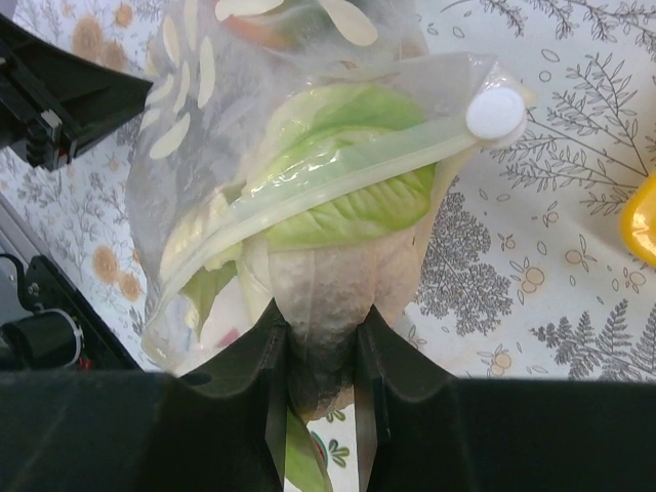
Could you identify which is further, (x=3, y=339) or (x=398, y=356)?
(x=3, y=339)

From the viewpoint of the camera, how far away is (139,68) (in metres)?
0.362

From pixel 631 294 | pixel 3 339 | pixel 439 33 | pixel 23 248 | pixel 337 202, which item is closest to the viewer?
pixel 337 202

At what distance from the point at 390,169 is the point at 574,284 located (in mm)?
190

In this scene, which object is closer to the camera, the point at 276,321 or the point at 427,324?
the point at 276,321

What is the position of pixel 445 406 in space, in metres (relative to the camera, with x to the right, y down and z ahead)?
(0.012, 0.016, 0.042)

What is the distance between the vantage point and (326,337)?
116 millimetres

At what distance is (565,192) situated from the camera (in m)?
0.236

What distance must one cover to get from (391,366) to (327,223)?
4.3cm

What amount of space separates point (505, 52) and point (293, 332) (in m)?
0.221

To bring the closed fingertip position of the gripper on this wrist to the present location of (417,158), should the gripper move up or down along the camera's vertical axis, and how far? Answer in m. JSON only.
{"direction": "up", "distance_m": 0.044}

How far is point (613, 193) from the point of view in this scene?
226mm

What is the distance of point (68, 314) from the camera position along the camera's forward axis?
43.9 centimetres

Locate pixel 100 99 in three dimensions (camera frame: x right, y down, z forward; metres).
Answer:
(-0.157, -0.104, 0.275)

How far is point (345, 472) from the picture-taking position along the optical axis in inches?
12.43

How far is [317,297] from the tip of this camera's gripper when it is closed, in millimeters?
38

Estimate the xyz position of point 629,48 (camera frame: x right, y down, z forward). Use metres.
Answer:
(0.162, -0.108, 0.214)

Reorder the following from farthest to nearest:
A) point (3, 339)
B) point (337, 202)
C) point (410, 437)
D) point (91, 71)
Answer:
point (3, 339), point (91, 71), point (337, 202), point (410, 437)

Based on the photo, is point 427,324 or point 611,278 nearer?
point 611,278

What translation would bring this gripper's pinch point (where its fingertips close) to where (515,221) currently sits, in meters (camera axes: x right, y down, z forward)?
(0.118, -0.037, 0.100)

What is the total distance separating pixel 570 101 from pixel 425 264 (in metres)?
0.128

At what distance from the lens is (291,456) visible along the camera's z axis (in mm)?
126

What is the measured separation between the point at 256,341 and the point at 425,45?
0.233 m

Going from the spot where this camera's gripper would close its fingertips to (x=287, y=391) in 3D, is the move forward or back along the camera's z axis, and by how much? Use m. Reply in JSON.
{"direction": "back", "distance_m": 0.034}

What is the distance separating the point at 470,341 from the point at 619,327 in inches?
3.35

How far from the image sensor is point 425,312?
281mm

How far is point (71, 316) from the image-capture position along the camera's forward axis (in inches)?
17.22
